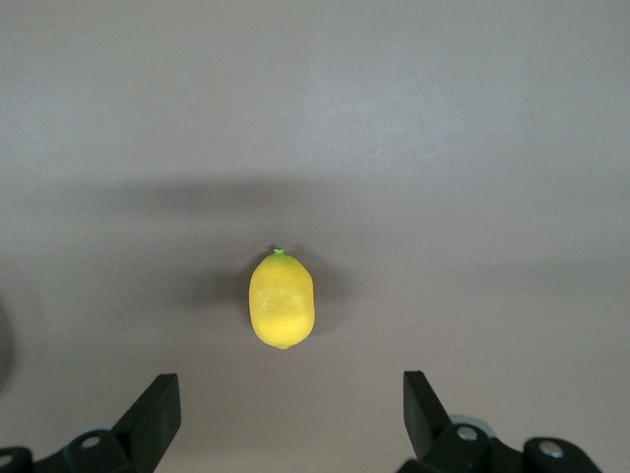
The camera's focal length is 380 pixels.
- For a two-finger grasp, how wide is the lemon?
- Around 56 millimeters.
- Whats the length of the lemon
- Around 91 millimeters.
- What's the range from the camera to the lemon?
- Around 327 millimeters.
